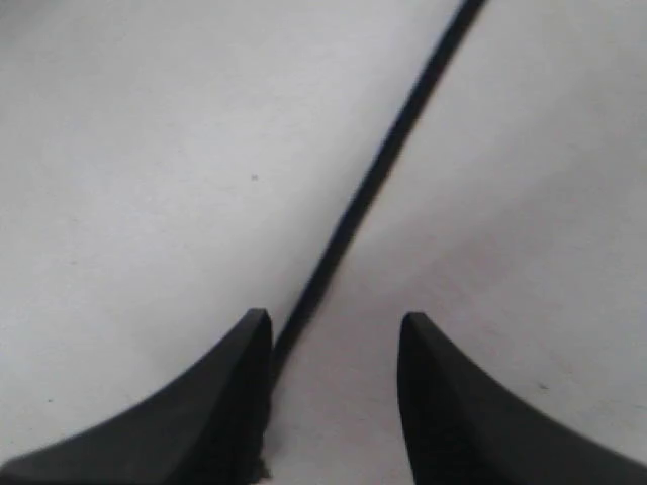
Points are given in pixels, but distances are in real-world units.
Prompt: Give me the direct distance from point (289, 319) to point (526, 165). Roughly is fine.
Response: 97mm.

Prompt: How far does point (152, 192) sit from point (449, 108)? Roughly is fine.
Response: 107mm.

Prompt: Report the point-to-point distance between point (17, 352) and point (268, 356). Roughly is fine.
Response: 123mm.

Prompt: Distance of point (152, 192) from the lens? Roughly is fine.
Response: 177mm.

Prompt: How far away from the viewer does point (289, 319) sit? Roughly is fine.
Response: 178mm.

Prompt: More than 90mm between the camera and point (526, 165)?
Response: Yes.

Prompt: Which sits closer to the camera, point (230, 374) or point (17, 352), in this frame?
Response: Point (230, 374).

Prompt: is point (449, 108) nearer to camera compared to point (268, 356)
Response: No.

